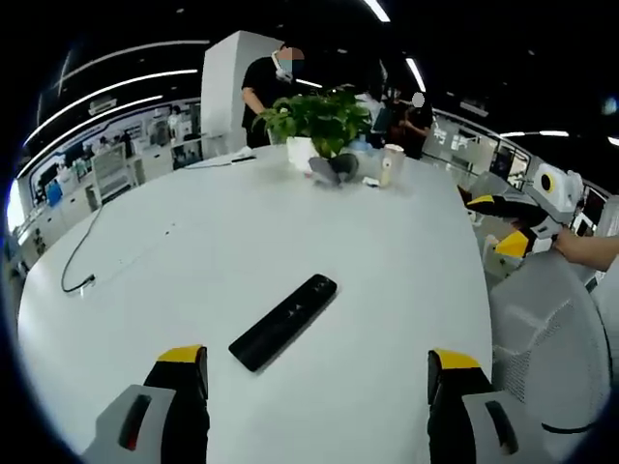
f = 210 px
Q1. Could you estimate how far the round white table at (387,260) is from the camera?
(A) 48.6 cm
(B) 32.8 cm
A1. (B) 32.8 cm

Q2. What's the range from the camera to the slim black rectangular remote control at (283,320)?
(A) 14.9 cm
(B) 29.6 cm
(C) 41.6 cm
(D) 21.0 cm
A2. (D) 21.0 cm

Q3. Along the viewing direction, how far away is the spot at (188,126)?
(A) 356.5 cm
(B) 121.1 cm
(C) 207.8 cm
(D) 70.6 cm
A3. (C) 207.8 cm

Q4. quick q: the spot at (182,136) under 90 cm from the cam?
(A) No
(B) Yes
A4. (A) No

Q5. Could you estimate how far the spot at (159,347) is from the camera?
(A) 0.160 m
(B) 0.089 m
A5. (A) 0.160 m

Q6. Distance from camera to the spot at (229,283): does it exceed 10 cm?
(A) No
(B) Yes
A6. (B) Yes

